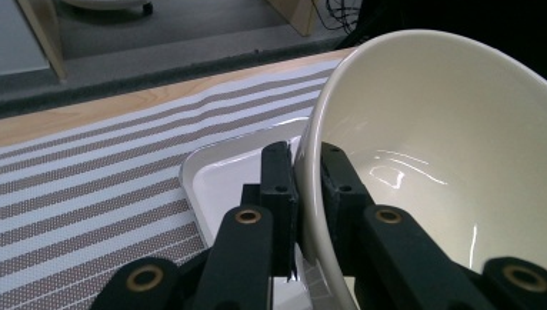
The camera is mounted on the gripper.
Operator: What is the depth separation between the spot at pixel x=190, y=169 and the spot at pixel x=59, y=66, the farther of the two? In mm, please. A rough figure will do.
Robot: 909 millimetres
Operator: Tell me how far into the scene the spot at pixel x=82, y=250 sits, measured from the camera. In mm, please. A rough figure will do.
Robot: 217 millimetres
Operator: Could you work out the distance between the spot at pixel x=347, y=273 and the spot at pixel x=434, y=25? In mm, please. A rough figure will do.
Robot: 1440 millimetres
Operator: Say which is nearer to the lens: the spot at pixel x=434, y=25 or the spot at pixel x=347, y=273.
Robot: the spot at pixel x=347, y=273
